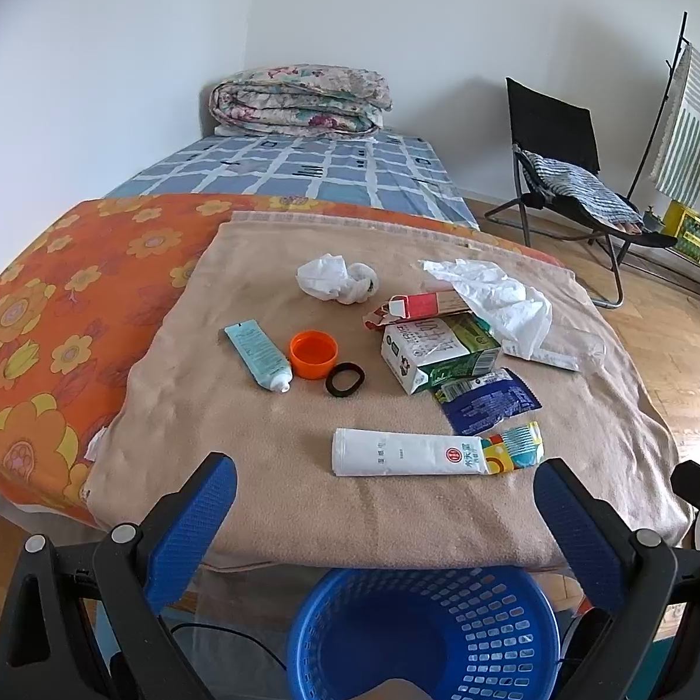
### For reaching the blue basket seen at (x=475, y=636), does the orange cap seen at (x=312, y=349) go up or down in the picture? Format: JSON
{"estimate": "down"}

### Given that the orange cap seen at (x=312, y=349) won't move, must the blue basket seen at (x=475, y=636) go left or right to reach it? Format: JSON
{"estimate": "left"}

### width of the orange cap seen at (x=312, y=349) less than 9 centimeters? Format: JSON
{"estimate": true}

